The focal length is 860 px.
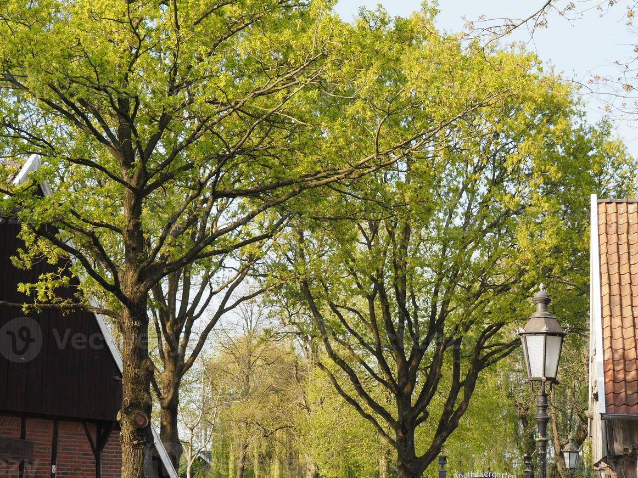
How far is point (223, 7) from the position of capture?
1292 cm

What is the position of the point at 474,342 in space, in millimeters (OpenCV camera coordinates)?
(4565, 3027, 25218)

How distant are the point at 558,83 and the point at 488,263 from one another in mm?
5011

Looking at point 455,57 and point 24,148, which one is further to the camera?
point 455,57

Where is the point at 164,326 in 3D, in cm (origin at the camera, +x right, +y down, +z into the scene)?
(-391, 222, 2160)

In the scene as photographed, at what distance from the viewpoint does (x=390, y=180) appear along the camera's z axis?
2219 centimetres

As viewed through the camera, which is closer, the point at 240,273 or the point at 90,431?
the point at 90,431

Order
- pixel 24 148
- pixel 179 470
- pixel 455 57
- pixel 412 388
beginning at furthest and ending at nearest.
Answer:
pixel 179 470, pixel 412 388, pixel 455 57, pixel 24 148

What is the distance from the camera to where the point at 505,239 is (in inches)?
853

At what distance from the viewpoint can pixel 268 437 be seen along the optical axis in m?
42.0

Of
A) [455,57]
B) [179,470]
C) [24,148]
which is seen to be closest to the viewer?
[24,148]

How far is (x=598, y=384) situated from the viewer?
14447 mm

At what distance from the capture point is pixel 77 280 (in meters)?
17.7

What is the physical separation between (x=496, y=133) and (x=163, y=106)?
1168cm

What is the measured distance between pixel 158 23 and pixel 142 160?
6.89ft

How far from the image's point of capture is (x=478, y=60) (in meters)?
16.0

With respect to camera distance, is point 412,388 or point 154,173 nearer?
point 154,173

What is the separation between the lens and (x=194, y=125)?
1604cm

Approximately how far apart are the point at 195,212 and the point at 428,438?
26243 millimetres

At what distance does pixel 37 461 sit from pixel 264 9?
9679 mm

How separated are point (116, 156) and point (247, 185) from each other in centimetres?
295

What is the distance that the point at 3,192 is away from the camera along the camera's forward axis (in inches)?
474

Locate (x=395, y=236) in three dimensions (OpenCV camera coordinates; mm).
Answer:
(2019, -59, 22772)
